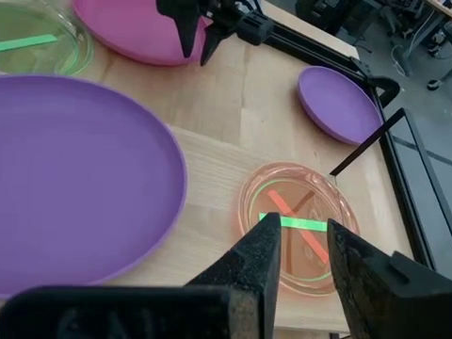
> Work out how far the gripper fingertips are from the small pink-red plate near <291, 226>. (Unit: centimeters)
23.0 centimeters from the fingertips.
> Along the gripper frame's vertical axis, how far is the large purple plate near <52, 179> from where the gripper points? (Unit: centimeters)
Shift 3.8 centimeters down.
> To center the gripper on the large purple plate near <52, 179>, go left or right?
The large purple plate near <52, 179>? left.
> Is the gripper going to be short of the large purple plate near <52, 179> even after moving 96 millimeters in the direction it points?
Yes.
